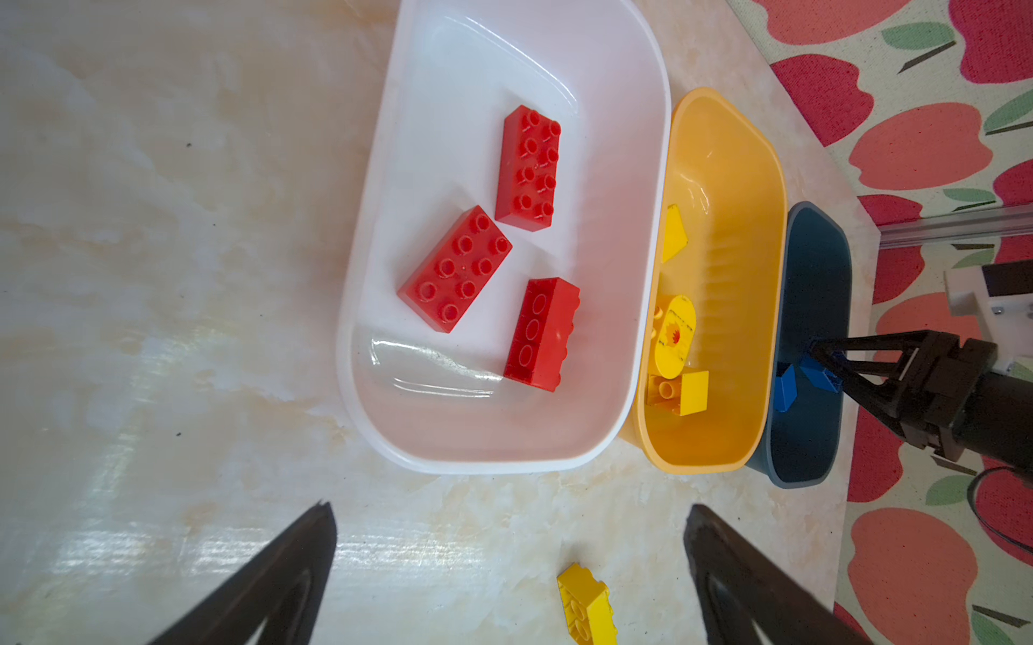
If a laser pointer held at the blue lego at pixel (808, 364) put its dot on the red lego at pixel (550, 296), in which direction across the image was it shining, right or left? left
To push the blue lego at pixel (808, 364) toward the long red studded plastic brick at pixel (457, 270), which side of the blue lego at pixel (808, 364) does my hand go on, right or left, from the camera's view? right
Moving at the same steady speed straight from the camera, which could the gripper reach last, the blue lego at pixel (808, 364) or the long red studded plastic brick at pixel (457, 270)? the blue lego
